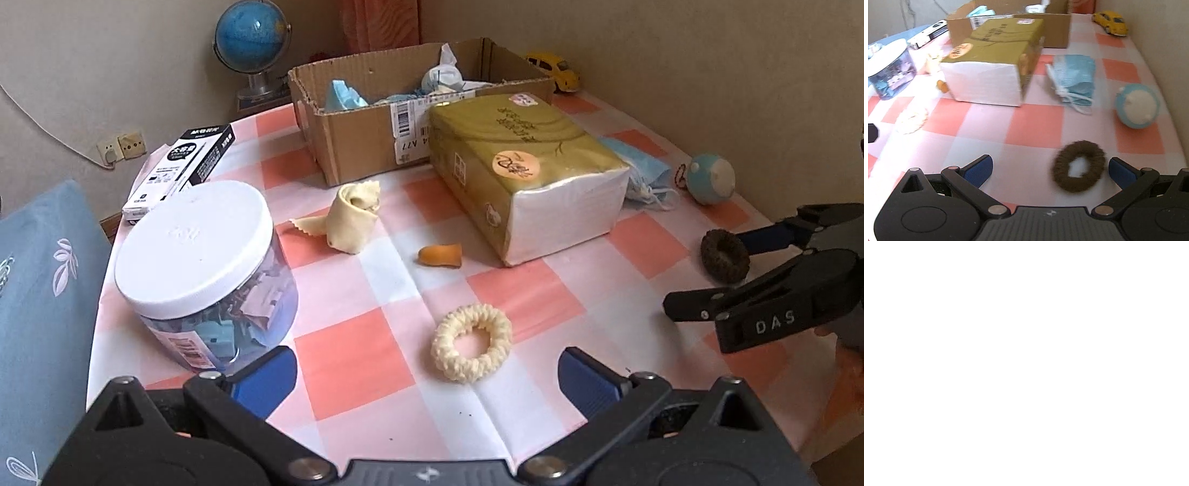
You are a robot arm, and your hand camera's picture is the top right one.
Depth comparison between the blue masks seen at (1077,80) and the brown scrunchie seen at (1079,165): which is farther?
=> blue masks
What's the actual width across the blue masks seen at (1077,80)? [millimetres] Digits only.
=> 45
